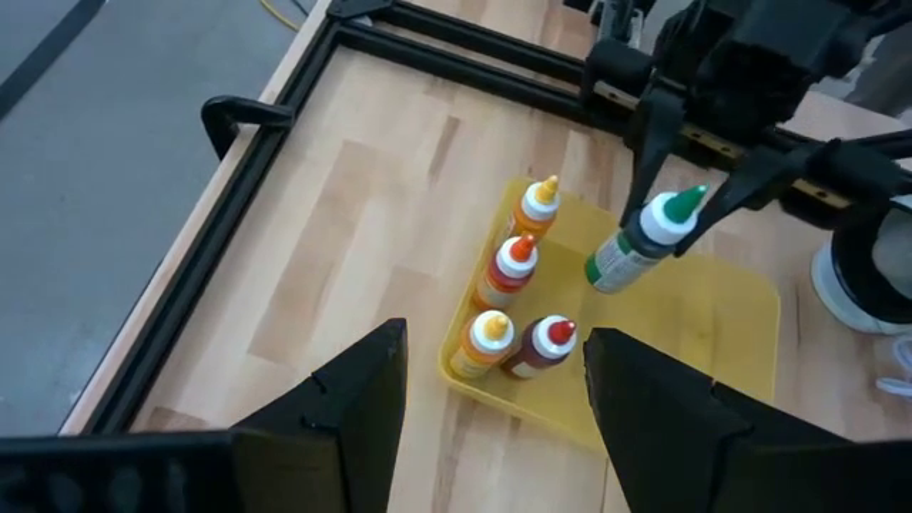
the orange bottle at (533, 214) axial distance ahead of gripper (m):
0.249
the orange bottle at (533, 214) left-right offset from the fingertips (m; positive means left):
-0.045
